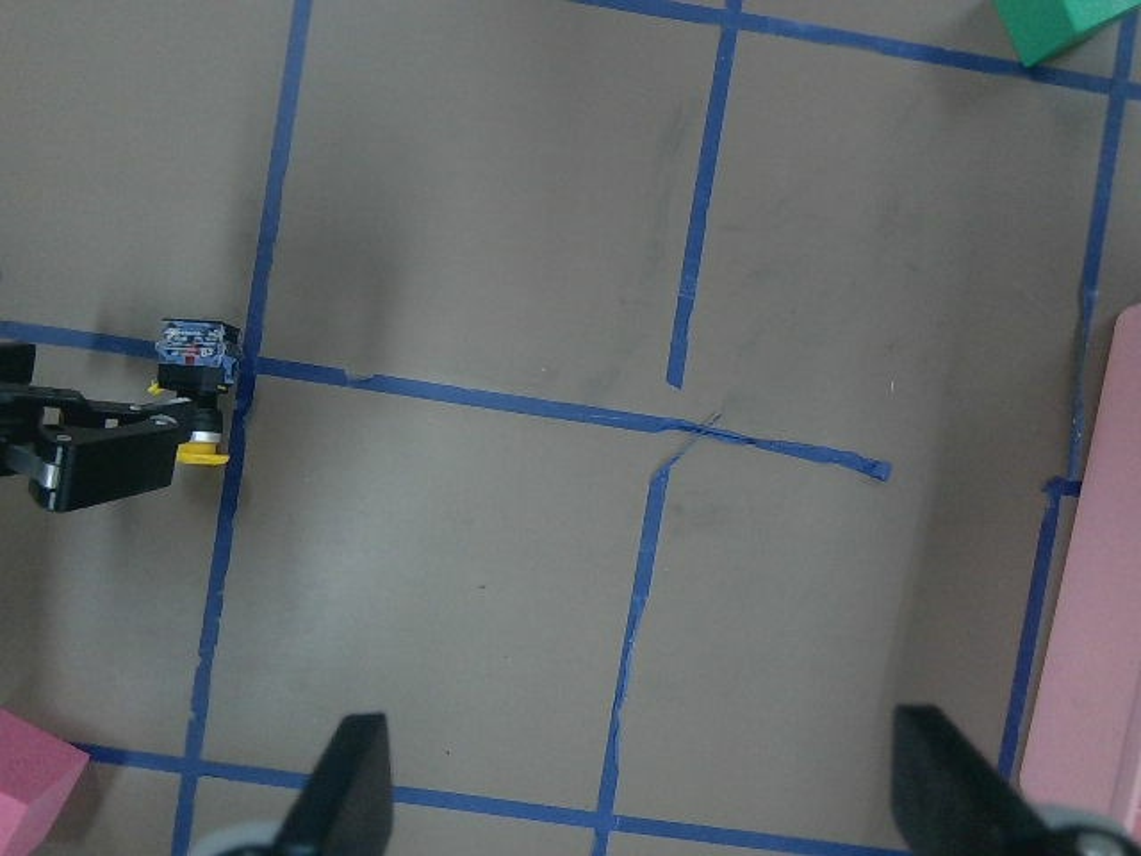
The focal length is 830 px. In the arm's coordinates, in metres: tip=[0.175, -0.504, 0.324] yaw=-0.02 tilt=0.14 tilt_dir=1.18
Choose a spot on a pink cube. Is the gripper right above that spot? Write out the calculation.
Pink cube: pixel (41, 767)
Where the gripper would land: (573, 543)
Offset right in the picture ≈ -0.292 m
Offset up in the picture ≈ -0.112 m
Picture right, in the arm's axes = (cos(yaw), sin(yaw)) = (cos(-0.02), sin(-0.02)) = (1.000, -0.020)
Picture up, in the arm's axes = (-sin(yaw), cos(yaw)) = (0.020, 1.000)
Move = offset right × picture right + offset up × picture up = -0.292 × (1.000, -0.020) + (-0.112) × (0.020, 1.000) = (-0.294, -0.106) m
Goal = tip + move = (0.175, -0.504) + (-0.294, -0.106) = (-0.119, -0.610) m
Length of the move = √((-0.294)² + (-0.106)²) = 0.313 m
Lined up (within 0.02 m)? 0.313 ≥ 0.02, so no
